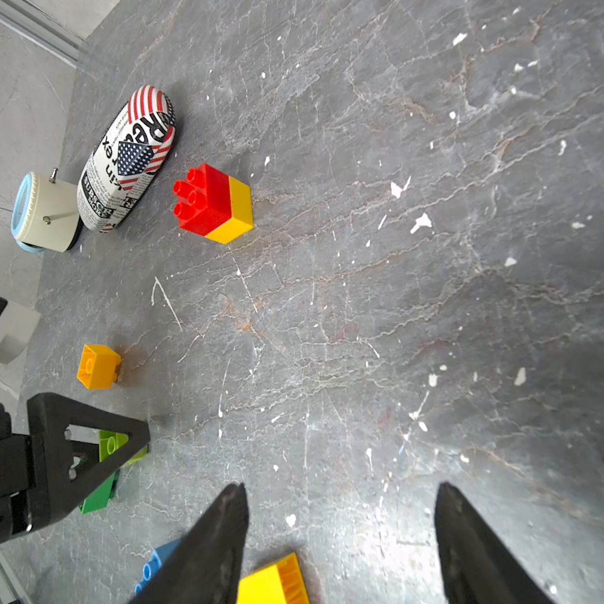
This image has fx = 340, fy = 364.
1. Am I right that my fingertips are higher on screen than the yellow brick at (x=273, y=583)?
yes
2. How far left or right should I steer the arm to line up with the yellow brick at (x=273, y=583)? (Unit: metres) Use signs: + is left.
0.037
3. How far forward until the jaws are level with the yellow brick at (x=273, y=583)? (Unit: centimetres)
3.5
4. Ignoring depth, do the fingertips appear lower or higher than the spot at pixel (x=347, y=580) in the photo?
higher
